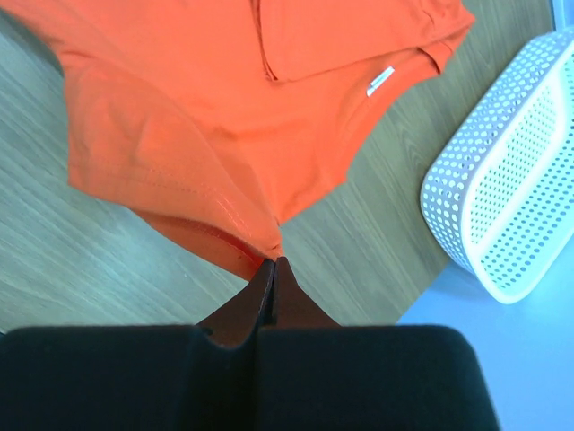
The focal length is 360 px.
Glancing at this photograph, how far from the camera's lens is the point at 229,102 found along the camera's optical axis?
299 mm

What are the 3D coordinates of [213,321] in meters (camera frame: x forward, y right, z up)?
(0.082, -0.018, -0.024)

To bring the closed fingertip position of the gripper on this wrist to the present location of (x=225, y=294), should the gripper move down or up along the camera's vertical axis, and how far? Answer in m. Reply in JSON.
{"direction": "down", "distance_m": 0.056}

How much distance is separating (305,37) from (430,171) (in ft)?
0.732

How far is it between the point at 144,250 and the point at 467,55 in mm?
428

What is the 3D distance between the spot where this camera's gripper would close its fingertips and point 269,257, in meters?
0.005

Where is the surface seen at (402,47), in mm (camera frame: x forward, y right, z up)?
(362, 117, 176)

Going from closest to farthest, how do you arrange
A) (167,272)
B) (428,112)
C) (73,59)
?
(73,59), (167,272), (428,112)

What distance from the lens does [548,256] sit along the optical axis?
1.610 feet

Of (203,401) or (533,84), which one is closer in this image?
(203,401)

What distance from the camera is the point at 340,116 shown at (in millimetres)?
352

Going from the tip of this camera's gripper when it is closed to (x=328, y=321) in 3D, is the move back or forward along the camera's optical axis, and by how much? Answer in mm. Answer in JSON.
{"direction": "back", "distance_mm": 67}

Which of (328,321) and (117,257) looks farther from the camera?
(117,257)

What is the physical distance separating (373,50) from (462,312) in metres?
0.366

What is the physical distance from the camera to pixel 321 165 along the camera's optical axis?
348mm

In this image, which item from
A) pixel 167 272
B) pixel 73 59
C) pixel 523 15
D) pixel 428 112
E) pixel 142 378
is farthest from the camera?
pixel 523 15

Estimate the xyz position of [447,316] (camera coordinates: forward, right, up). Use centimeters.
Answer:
(49.6, 22.3, -13.8)

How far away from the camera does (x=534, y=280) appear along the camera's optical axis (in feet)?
1.578

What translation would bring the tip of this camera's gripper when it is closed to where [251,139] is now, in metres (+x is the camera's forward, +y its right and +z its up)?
(0.164, -0.028, 0.089)

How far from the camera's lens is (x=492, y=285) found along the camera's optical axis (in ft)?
1.397

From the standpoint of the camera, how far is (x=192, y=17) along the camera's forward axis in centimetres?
26.7

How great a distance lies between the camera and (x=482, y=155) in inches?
14.74

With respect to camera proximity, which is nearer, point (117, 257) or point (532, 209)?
point (117, 257)

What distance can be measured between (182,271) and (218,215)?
0.193m

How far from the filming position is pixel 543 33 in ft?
1.604

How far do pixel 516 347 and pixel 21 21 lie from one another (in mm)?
579
